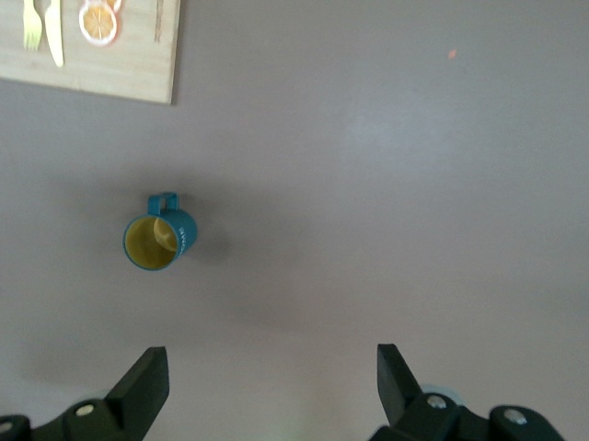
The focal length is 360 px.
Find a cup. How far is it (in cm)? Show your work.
Location: (156, 238)
Edges: (127, 257), (183, 210)
Size in pixels = √((183 − 127)² + (257 − 210)²) = 73 px
True size ≈ 10.8 cm
Distance from the camera = focal length × true size ÷ size in pixels = 360 × 10.8 ÷ 73 = 53.3 cm
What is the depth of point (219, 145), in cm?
56.7
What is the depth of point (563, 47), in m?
0.52
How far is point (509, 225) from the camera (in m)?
0.57
